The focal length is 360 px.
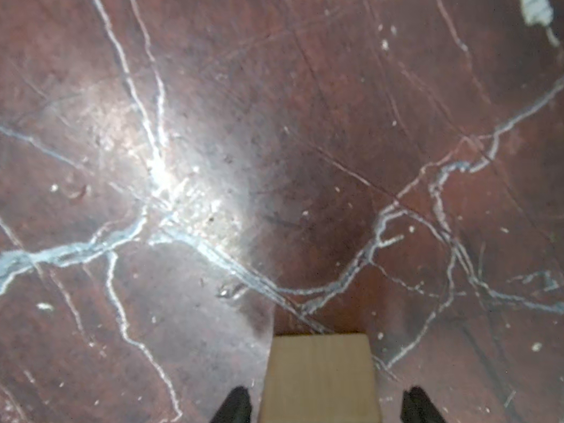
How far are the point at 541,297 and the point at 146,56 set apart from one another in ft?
0.405

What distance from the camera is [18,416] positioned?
0.442 ft

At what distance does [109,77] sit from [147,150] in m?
0.018

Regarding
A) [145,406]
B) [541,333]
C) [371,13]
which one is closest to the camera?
[371,13]

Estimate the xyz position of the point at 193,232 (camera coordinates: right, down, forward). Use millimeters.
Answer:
(-24, 5, 104)

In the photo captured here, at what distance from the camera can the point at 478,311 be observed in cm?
10.3

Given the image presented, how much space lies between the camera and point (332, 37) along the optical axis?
82 millimetres

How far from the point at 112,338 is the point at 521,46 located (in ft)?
0.446

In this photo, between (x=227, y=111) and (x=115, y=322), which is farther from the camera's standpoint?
(x=115, y=322)

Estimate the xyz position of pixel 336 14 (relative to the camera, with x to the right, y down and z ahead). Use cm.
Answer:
(1.3, -4.2, 8.0)

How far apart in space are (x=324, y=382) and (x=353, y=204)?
0.044 metres

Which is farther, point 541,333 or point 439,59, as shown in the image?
point 541,333

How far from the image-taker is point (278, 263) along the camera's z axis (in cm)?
10.4

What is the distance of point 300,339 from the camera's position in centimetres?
10.8

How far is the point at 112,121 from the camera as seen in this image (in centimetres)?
9.5

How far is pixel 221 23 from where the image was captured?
0.276 ft

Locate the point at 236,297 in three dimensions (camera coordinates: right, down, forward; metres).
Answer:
(-0.013, 0.023, 0.109)

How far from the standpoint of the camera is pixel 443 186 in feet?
0.299

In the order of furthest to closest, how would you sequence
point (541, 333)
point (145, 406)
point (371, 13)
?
point (145, 406) > point (541, 333) > point (371, 13)

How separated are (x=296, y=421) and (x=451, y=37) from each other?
91 millimetres

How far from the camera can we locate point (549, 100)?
8.1cm

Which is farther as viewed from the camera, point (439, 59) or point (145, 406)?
point (145, 406)

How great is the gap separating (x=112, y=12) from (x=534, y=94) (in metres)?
0.101
